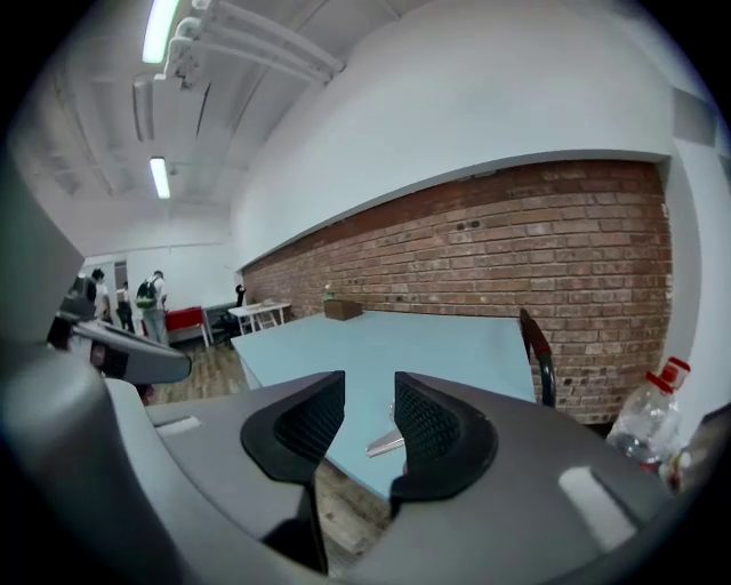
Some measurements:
Prompt: please estimate depth for pixel <452, 331>
Response: 0.6 m

Prompt: How far is pixel <230, 246> from me, looking through this camera?
Response: 3.3 m

Prompt: Where along the depth axis is pixel <521, 240>, counting from the camera?
Response: 0.6 m

Prompt: Is pixel <359, 239> more remote from the camera than pixel <282, 208>? Return a boolean.
Response: false

Prompt: Which object, pixel <229, 272> or pixel <275, 230>, has more distance to the camera?
Response: pixel <229, 272>

Prompt: How far from pixel <275, 230> is pixel <230, 246>?
Response: 2.9 m

